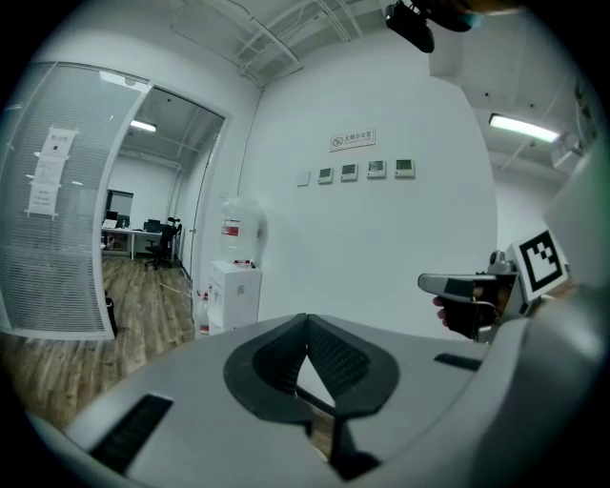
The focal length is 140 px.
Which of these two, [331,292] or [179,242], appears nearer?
[331,292]

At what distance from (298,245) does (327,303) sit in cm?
35.7

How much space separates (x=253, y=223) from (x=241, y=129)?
1.281m

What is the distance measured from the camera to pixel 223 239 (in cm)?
87.1

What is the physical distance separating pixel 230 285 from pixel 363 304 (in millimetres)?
757

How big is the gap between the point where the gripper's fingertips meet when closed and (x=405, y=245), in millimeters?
571

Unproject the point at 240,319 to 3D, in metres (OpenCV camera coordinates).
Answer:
(-0.447, 0.533, 0.892)

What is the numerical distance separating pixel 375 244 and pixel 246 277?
0.791m

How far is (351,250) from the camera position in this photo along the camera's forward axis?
0.652 metres

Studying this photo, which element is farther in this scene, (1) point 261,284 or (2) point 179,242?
(2) point 179,242

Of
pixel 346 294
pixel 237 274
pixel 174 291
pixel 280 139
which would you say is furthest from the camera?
pixel 174 291

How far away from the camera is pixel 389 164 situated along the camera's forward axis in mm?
556

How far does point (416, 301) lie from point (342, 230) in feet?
1.485

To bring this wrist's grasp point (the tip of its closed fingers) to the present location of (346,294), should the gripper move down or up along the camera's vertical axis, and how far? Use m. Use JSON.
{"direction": "down", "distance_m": 0.190}

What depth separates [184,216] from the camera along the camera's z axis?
126.97 inches

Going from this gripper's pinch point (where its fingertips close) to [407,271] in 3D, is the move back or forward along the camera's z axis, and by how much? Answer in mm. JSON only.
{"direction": "forward", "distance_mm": 394}

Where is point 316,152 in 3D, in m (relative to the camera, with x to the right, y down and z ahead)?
(0.074, -0.562, 0.793)

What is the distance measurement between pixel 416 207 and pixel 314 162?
608 millimetres

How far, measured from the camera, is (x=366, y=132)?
61.6 cm

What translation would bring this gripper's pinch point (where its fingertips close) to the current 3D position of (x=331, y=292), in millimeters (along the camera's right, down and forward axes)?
(125, 190, 584)

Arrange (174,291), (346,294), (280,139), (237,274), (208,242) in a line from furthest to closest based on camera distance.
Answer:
(174,291)
(208,242)
(280,139)
(237,274)
(346,294)

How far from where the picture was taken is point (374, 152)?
1.959ft

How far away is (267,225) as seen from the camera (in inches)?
39.57

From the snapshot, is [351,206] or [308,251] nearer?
[351,206]

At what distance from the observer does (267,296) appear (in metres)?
0.966

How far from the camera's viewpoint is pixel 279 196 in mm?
951

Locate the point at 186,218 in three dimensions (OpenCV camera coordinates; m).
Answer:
(-3.035, -0.643, 3.064)
